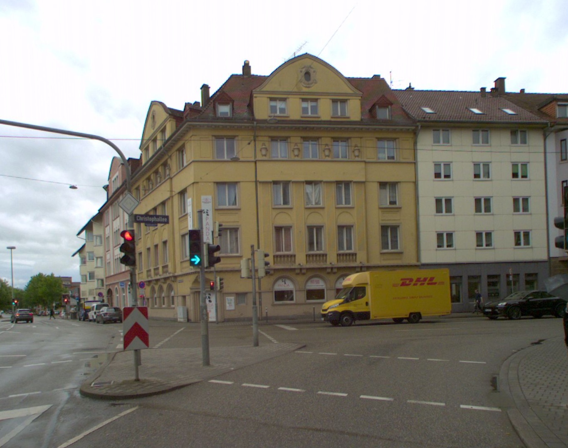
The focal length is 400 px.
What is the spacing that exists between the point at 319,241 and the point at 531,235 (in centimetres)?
1663

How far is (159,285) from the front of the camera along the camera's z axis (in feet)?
113

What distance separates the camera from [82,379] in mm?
7434

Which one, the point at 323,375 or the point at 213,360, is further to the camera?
the point at 213,360

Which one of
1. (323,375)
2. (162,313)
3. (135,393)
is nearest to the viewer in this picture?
(135,393)

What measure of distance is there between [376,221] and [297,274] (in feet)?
23.1

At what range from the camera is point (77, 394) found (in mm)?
6205

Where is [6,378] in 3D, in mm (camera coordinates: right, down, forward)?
(-5888, 3188, 7791)

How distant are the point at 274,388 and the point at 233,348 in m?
4.96

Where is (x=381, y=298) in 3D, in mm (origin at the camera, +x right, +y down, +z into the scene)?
(5085, 3865, 21078)

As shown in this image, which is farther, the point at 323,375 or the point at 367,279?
the point at 367,279

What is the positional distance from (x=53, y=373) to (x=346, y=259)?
2343 centimetres

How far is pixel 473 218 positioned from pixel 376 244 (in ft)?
26.0

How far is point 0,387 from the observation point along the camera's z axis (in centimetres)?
687

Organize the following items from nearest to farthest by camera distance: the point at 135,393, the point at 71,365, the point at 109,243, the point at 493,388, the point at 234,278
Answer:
the point at 135,393
the point at 493,388
the point at 71,365
the point at 234,278
the point at 109,243

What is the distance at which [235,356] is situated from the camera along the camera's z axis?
1003 cm

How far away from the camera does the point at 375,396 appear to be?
235 inches

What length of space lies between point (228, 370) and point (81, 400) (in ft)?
10.1

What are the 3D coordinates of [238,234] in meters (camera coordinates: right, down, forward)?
(-3.22, 0.77, 28.74)

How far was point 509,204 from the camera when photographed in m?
32.6

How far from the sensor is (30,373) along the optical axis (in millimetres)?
8177

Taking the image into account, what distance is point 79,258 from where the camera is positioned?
216 feet

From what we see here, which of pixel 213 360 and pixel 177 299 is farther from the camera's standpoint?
pixel 177 299
